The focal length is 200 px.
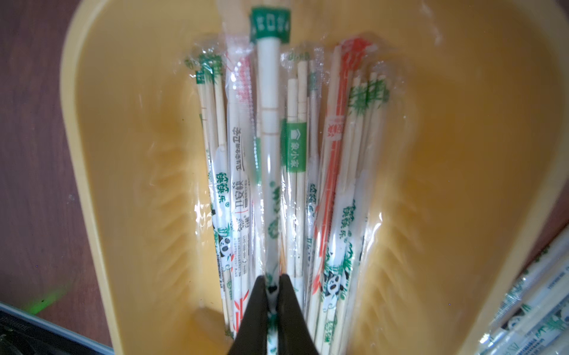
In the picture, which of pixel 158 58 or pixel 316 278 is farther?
pixel 316 278

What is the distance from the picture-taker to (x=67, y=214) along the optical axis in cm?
16.6

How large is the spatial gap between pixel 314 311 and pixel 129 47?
118mm

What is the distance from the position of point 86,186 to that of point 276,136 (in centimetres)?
8.1

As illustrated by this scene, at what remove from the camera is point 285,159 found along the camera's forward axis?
10.8 centimetres

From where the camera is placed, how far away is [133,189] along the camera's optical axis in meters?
0.104

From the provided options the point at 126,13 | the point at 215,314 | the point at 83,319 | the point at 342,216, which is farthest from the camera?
the point at 83,319

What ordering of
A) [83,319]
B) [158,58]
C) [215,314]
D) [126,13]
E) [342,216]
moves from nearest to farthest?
1. [126,13]
2. [158,58]
3. [342,216]
4. [215,314]
5. [83,319]

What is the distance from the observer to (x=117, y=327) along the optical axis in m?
0.104

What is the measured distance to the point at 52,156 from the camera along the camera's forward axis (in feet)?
0.500

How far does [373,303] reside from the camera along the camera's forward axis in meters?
0.140

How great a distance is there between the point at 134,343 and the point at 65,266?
0.428ft

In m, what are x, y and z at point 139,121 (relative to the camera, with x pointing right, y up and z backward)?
(-0.069, 0.025, -0.100)

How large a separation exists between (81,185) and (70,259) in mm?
159

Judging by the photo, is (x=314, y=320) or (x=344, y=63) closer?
(x=314, y=320)

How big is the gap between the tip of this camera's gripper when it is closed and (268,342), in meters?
0.020

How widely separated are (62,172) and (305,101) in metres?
0.193

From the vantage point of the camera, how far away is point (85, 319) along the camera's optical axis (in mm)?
207

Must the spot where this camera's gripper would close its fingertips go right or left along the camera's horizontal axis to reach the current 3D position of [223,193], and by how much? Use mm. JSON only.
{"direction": "left", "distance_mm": 34}

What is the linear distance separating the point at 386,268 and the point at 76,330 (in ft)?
1.056

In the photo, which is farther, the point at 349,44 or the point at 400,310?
the point at 400,310

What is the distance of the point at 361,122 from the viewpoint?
103mm

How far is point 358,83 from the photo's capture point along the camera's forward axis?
3.87 inches

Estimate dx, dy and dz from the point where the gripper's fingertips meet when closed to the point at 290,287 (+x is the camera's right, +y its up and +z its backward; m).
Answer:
(0.005, 0.009, 0.015)

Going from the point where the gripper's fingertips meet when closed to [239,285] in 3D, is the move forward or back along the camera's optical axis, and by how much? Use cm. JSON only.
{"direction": "forward", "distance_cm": 4.6}

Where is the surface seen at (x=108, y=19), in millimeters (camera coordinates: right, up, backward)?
(-57, 49, -67)

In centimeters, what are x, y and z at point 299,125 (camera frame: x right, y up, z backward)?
(1.1, 2.4, -10.2)
